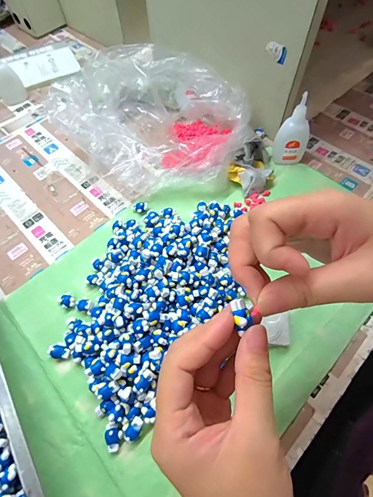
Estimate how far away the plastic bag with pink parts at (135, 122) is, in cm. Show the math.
Edges: (46, 109), (250, 109)
Real size ≈ 29.1 cm
Size in pixels = 250 − 46 = 204 px
Focal length ≈ 280 px
Depth = focal length × real size ÷ size in pixels = 280 × 29.1 ÷ 204 = 39.9 cm
